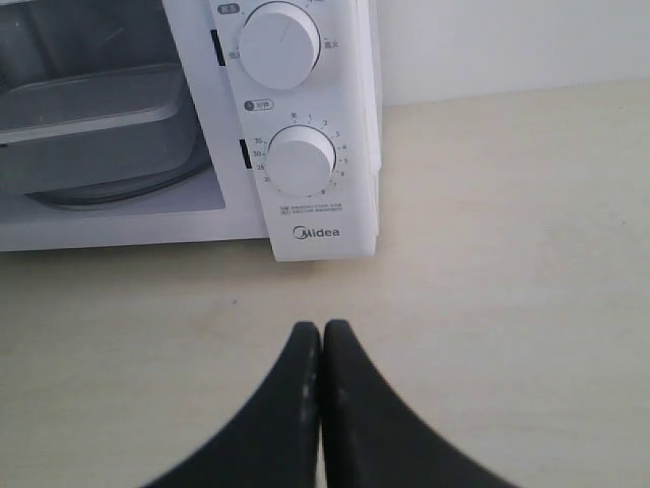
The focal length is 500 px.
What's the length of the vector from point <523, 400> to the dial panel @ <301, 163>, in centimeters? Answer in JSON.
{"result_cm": 19.8}
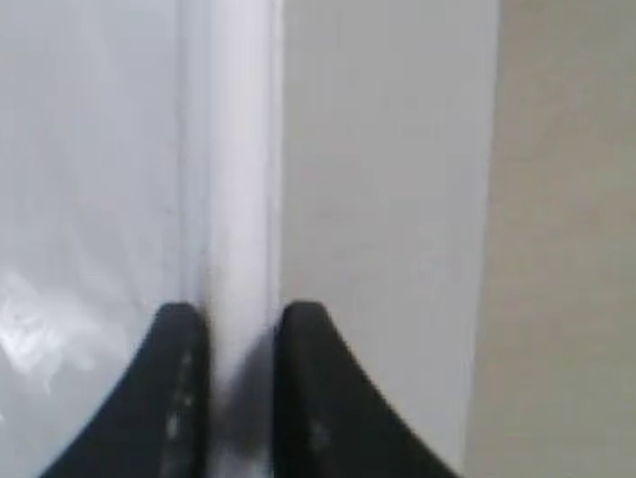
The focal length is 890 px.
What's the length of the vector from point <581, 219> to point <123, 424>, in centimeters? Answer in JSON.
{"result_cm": 22.6}
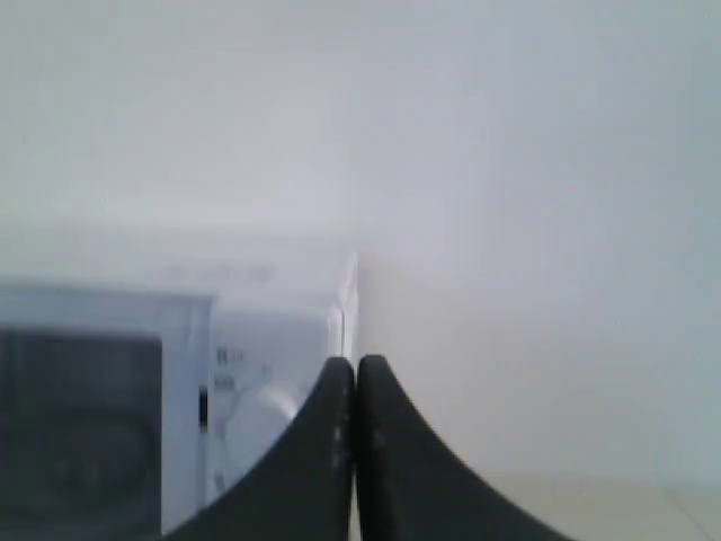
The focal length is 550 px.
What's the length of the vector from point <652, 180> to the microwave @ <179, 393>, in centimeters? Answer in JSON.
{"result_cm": 54.7}
